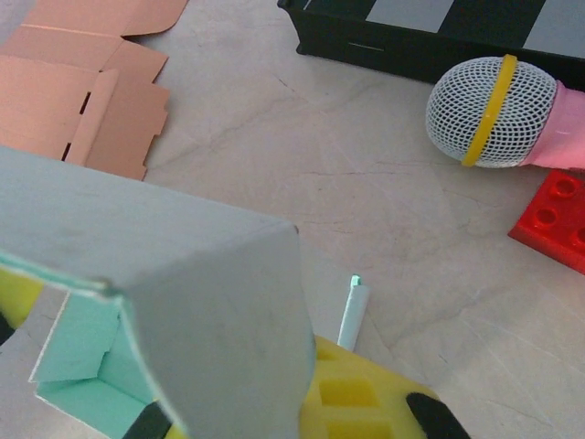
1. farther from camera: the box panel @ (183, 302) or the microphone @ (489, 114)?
The microphone.
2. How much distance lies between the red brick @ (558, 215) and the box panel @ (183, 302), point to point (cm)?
17.2 centimetres.
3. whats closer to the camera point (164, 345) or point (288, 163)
Point (164, 345).
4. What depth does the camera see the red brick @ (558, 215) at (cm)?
15.5 centimetres.
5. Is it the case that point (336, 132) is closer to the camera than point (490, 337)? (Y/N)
N.
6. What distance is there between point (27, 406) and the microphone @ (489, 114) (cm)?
32.3 centimetres.
